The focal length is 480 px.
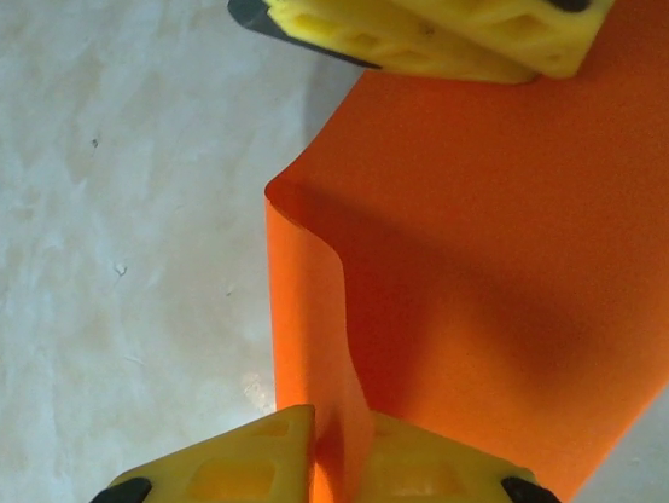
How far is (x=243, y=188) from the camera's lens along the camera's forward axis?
14.2cm

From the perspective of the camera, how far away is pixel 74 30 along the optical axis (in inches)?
8.16

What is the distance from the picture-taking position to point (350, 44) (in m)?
0.102

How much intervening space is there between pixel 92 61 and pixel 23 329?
11.2cm

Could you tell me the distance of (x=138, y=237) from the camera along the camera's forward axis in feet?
0.519

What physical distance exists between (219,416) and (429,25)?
0.108 m

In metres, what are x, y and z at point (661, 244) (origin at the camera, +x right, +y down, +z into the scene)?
(0.062, -0.001, 0.090)

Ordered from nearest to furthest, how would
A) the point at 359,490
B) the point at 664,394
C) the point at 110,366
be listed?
the point at 359,490 < the point at 664,394 < the point at 110,366

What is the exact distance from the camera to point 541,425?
9.2cm

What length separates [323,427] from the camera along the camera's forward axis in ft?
0.310

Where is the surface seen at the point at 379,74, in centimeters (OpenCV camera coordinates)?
(1.2, -4.7, 12.7)

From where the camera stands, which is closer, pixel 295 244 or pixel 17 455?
pixel 295 244

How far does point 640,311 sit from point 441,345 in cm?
3.8

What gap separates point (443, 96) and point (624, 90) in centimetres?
3.8

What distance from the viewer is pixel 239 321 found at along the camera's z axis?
132 millimetres

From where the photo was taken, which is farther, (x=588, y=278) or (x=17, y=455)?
(x=17, y=455)

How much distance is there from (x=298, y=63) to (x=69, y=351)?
0.402 feet

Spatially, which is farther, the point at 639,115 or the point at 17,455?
the point at 17,455

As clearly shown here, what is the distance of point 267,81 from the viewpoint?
0.148 m

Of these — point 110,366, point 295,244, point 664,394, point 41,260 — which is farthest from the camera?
point 41,260

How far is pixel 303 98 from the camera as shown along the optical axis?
140mm

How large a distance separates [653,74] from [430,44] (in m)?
0.045

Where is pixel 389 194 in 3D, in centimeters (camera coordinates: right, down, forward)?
(1.3, -1.4, 11.7)
